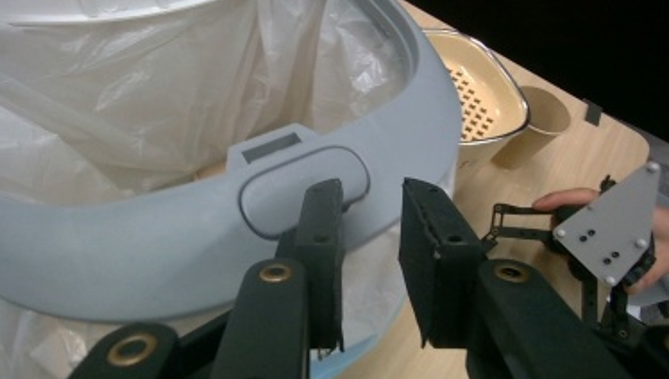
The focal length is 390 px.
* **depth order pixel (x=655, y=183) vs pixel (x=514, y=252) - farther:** Pixel (x=514, y=252)
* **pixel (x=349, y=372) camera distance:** 33cm
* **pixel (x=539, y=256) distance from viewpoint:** 41cm
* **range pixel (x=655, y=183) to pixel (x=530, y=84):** 33cm
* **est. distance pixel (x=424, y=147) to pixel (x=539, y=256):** 34cm
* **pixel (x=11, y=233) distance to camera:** 10cm
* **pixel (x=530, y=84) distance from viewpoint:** 56cm
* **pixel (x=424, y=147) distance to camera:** 14cm
